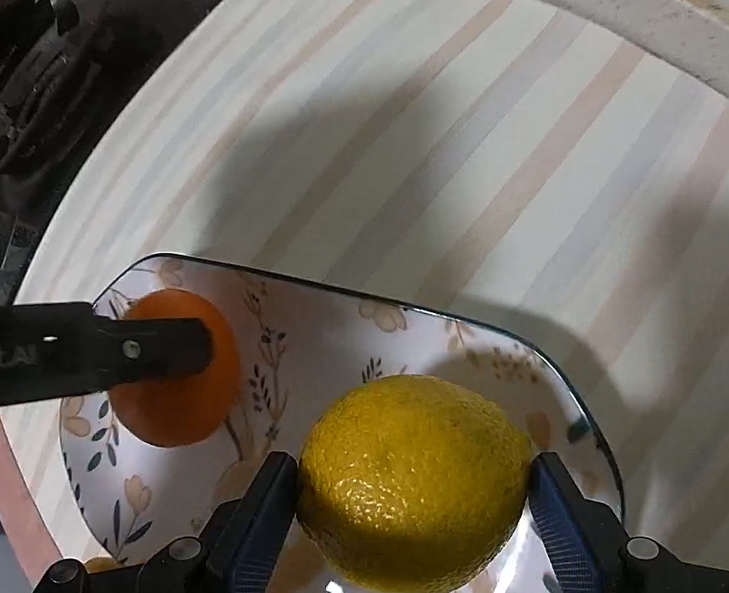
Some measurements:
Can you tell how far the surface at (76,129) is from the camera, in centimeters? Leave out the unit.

33.0

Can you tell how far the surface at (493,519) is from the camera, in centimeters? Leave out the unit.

9.1

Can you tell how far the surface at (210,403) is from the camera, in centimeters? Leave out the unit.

15.7

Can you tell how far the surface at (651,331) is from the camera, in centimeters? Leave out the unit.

14.6

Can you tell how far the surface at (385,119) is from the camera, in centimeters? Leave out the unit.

21.1

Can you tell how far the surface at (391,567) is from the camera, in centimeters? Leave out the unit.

9.1

